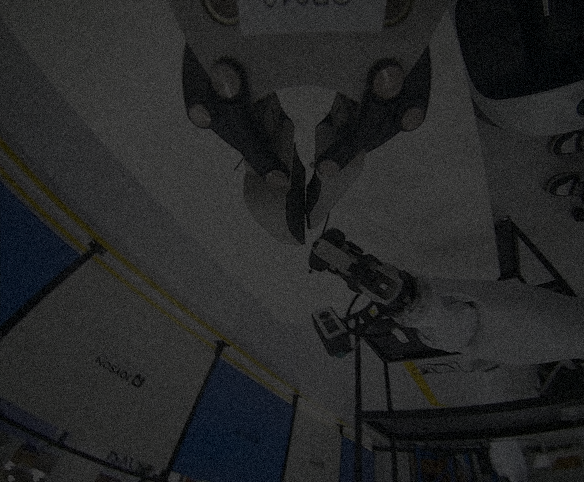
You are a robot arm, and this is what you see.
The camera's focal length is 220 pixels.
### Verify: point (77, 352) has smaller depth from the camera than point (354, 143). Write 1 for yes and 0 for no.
0

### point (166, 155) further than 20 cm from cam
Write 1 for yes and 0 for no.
1

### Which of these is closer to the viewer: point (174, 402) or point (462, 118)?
point (462, 118)

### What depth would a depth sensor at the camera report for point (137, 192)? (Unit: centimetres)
101.5

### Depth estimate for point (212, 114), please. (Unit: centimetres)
6.5

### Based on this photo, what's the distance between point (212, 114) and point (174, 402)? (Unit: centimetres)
167.6

